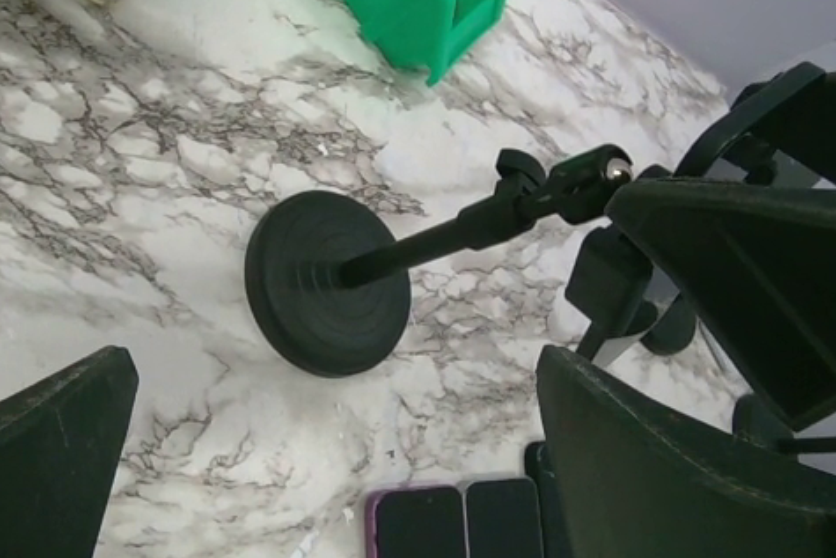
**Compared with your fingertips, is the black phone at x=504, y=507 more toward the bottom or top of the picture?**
bottom

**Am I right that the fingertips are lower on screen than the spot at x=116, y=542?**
no

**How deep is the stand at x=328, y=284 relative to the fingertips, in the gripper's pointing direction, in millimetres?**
170 millimetres

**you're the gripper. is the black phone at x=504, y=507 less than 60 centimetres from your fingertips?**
yes

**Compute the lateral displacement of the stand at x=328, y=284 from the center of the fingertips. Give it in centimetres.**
1.5 centimetres to the left

